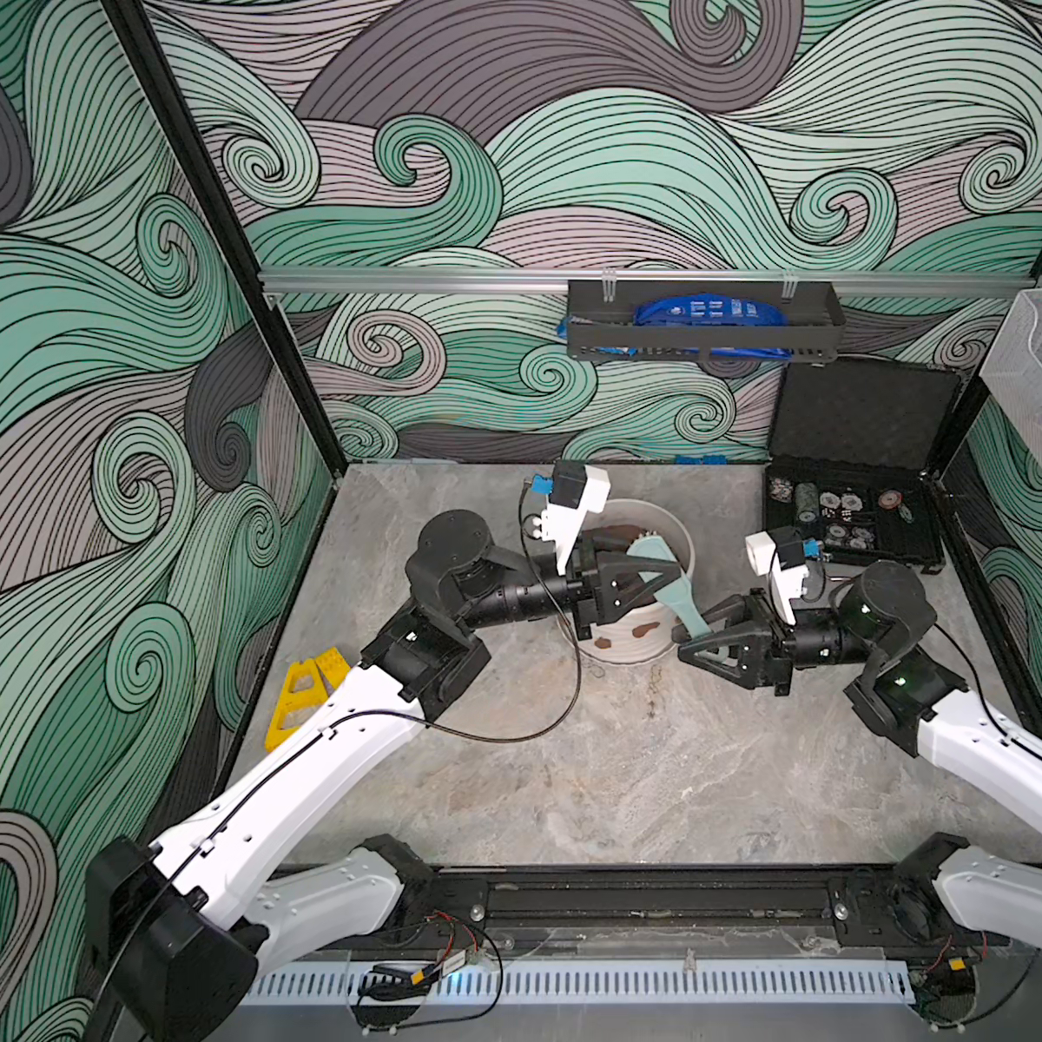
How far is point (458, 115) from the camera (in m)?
0.816
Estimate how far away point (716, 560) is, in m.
1.088
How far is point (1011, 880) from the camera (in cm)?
57.4
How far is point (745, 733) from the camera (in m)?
0.896
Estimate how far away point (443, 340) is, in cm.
107.4
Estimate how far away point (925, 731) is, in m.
0.547
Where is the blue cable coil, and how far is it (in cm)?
(689, 309), 94.3 cm
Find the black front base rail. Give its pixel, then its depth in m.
(464, 896), 0.760 m
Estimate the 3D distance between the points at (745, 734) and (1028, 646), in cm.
50.4
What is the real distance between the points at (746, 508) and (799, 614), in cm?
58.2
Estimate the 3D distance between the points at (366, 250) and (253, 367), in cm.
26.0
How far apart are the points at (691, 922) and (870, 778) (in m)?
0.307
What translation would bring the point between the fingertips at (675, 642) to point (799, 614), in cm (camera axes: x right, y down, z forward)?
11.4, -3.1, -2.1
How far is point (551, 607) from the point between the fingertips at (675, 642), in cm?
13.8
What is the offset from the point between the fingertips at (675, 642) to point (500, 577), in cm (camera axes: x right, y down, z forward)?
-15.6, -7.1, -8.3
